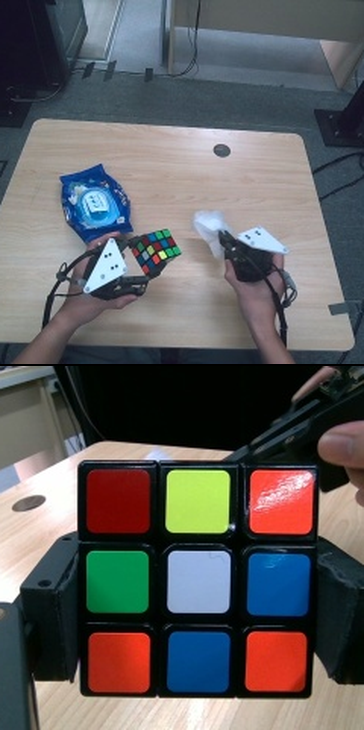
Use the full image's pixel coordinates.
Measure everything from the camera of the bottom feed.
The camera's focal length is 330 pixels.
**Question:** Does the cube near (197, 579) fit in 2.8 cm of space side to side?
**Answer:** no

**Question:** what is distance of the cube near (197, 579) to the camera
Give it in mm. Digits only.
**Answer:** 81

